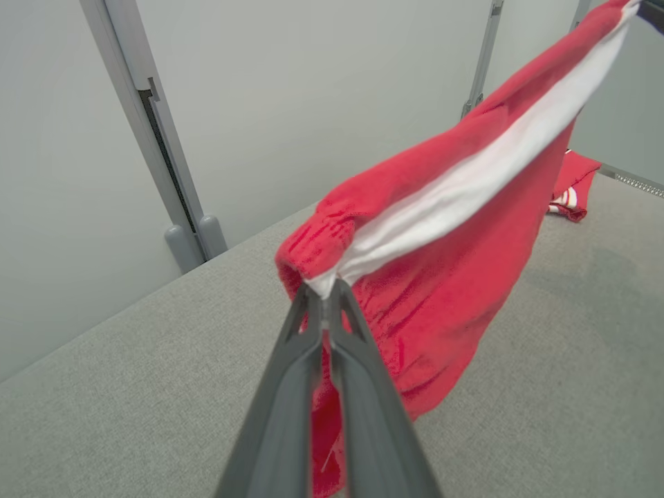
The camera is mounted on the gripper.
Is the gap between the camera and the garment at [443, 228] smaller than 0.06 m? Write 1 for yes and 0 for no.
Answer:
0
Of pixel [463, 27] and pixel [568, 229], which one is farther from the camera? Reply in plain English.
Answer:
Pixel [463, 27] is more distant.
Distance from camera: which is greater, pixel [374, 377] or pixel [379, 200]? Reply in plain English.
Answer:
Pixel [379, 200], by depth.
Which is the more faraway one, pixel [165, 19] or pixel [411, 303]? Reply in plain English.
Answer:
My answer is pixel [165, 19].
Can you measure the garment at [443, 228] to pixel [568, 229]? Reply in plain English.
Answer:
approx 0.394 m
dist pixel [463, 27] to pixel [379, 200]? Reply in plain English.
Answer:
Looks like 1.105 m.
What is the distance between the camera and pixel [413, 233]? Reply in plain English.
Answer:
Pixel [413, 233] sits about 0.120 m away.
